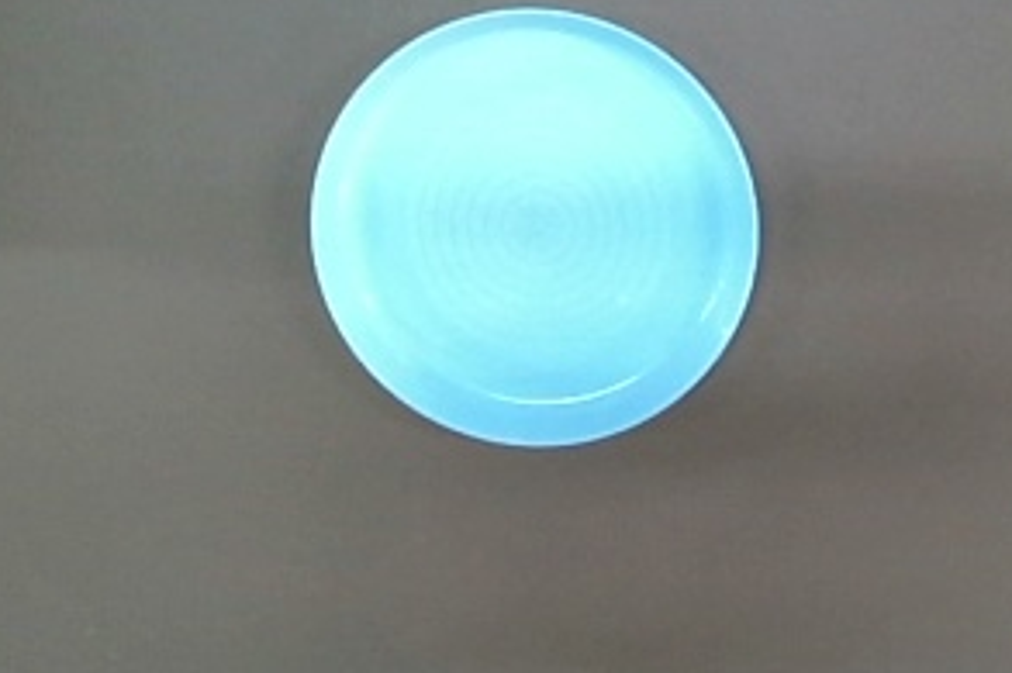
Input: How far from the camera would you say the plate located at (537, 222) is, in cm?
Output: 57.0cm
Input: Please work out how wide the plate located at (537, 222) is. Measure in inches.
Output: 7.4in
